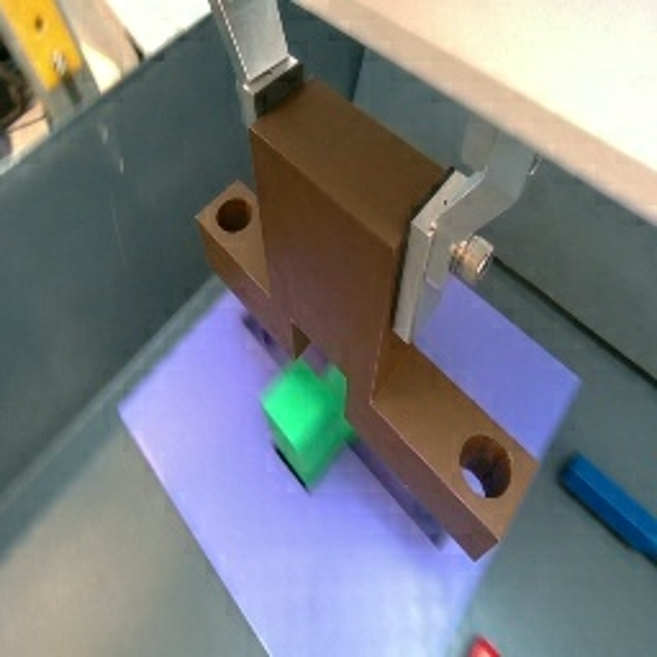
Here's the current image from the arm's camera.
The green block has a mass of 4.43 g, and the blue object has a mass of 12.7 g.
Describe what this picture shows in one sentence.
A gripper with two metal fingers holds a brown T-shaped part with two holes above a purple board in a grey bin, with a green block, a blue object and a bit of something red nearby.
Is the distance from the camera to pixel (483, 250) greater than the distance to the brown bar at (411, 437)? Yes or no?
No
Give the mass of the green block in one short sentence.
The green block has a mass of 4.43 g.
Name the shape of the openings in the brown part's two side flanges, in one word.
Round.
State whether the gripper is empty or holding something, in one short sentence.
The gripper is holding something.
